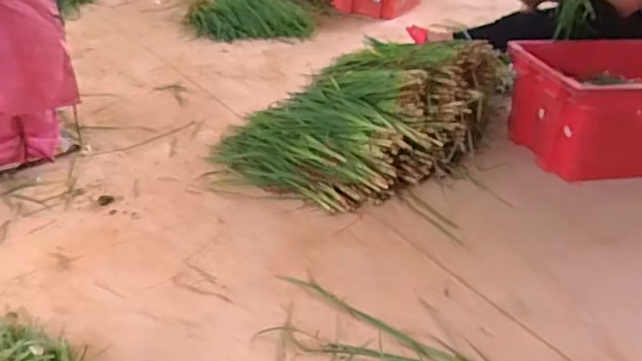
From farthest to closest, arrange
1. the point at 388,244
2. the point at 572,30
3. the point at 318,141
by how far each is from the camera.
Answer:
the point at 572,30 > the point at 318,141 > the point at 388,244

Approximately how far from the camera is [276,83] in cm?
220.3

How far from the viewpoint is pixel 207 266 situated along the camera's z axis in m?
1.290

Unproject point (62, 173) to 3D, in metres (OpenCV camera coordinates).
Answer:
(-0.727, -0.019, 1.614)

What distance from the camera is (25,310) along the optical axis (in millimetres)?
1154

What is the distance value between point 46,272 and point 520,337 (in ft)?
3.352

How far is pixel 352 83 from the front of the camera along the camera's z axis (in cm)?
183.6

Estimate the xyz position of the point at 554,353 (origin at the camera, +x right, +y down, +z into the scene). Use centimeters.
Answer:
(46.6, 34.3, 115.6)

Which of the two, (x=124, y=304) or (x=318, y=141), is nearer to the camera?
(x=124, y=304)

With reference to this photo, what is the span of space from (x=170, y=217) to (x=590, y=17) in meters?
1.414

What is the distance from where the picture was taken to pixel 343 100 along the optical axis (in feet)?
5.965

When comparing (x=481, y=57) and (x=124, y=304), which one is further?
(x=481, y=57)

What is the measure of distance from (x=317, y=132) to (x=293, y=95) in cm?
32.5

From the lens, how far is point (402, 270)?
1.354m

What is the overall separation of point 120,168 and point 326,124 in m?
0.613

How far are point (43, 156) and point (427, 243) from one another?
1.078 m

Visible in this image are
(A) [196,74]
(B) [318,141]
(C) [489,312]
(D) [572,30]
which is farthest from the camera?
(A) [196,74]

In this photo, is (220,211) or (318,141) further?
(318,141)

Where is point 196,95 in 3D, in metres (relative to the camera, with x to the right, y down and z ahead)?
(-0.458, -0.310, 2.111)

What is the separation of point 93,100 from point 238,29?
1.007 meters

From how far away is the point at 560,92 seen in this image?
5.561 feet

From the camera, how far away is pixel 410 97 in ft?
5.698

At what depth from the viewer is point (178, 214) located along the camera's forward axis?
1470mm
